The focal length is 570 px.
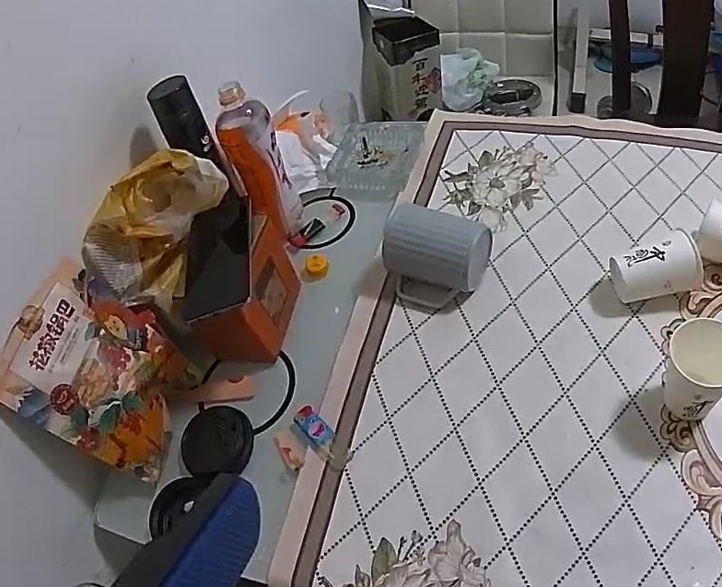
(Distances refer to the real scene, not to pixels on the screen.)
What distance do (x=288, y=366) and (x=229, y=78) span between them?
1.457 feet

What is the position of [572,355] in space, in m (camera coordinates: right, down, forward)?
(0.215, 0.064, 0.549)

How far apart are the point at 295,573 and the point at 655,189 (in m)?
0.632

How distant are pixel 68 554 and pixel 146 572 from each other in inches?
24.09

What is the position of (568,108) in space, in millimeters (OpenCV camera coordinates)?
(773, -725, 1994)

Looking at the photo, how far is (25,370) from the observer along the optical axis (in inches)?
19.14

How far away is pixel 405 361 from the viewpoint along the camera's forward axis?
59.4 cm

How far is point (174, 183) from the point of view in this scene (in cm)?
61.2

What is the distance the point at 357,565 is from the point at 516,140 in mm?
610

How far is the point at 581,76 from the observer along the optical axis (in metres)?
2.044

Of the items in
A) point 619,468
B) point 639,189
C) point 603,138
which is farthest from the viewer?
point 603,138

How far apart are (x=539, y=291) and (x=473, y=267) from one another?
0.273ft

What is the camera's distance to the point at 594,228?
2.124 feet

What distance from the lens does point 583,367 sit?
0.538 m

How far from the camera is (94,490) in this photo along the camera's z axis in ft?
1.949

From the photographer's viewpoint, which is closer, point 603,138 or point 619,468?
point 619,468

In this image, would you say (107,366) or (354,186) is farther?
(354,186)

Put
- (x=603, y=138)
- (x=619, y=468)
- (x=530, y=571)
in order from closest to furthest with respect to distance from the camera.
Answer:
(x=530, y=571)
(x=619, y=468)
(x=603, y=138)

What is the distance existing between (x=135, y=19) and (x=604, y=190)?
0.637 metres

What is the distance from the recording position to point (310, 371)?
0.622 meters

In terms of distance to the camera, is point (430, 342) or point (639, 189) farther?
point (639, 189)

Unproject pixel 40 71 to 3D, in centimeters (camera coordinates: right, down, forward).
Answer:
(-34.0, -22.2, 48.2)

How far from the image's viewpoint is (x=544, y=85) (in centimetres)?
138.7
